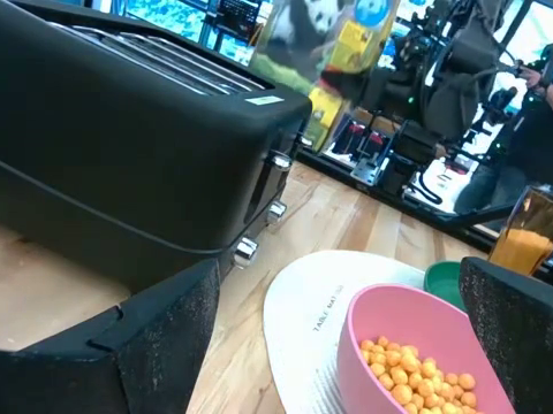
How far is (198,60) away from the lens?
0.41 metres

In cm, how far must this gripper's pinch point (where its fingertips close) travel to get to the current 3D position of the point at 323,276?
32.5

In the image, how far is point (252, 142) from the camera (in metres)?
0.24

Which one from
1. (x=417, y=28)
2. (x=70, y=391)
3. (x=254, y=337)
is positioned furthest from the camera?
(x=417, y=28)

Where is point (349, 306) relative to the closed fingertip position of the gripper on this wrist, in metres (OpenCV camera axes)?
(0.034, 0.051, 0.155)

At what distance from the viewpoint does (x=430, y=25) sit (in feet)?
1.59

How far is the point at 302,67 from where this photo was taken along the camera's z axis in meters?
0.52

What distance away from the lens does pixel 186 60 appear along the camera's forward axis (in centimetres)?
38.3

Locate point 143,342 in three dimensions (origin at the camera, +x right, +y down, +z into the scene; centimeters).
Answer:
(-2.4, 2.4, 6.8)

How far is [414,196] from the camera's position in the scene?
74.2 centimetres

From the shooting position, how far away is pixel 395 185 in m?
0.72

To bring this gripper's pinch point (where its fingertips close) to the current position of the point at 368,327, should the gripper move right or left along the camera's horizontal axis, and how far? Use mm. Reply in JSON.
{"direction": "right", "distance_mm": 58}

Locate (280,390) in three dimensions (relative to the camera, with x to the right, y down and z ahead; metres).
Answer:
(0.003, 0.136, 0.274)

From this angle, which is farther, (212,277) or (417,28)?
(417,28)

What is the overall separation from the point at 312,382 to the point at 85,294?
18.6 centimetres

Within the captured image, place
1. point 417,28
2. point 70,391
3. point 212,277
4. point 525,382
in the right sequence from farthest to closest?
point 417,28 > point 212,277 > point 525,382 > point 70,391

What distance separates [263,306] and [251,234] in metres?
0.07

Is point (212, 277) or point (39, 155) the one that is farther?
point (39, 155)

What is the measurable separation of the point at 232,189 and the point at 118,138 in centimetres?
8.0

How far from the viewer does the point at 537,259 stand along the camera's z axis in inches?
21.59

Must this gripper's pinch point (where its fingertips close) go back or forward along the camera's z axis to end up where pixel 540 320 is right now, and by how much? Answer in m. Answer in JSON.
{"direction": "back", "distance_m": 0.038}

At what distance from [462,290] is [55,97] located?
0.866ft

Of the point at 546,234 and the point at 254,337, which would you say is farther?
the point at 546,234

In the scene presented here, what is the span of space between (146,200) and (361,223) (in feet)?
1.34

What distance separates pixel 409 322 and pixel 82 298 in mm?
265

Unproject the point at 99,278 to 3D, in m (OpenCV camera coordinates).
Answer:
(-0.141, 0.058, 0.310)

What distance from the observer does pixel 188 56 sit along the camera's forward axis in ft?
1.33
